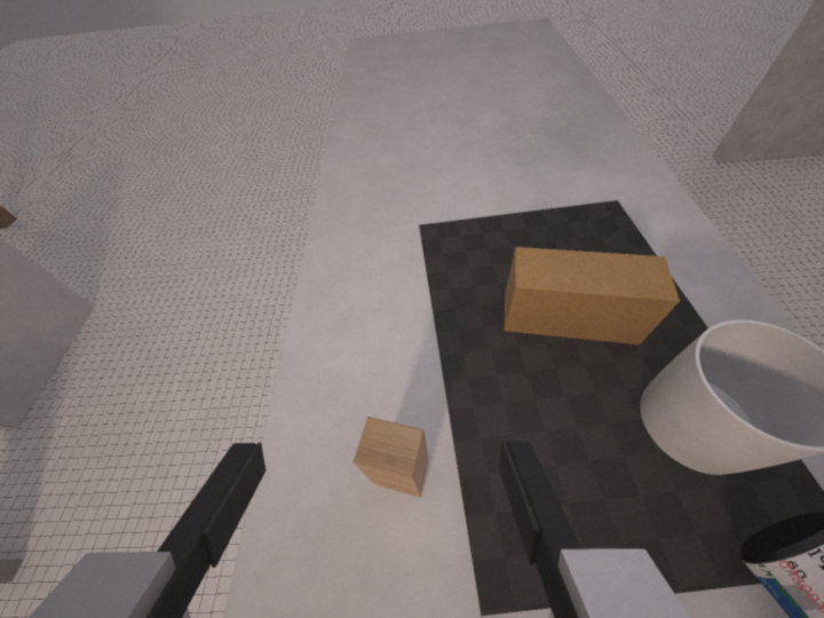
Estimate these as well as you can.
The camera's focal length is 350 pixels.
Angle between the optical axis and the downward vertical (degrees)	36
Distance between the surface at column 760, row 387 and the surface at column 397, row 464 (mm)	353
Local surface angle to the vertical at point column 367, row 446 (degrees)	90
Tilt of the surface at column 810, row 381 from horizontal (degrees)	90
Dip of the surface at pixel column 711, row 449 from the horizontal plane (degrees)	88
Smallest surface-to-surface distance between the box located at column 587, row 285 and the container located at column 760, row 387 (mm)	39
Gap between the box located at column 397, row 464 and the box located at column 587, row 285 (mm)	178
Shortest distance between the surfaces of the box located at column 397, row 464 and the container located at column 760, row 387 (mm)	221
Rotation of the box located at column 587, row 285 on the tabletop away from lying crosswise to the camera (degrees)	10
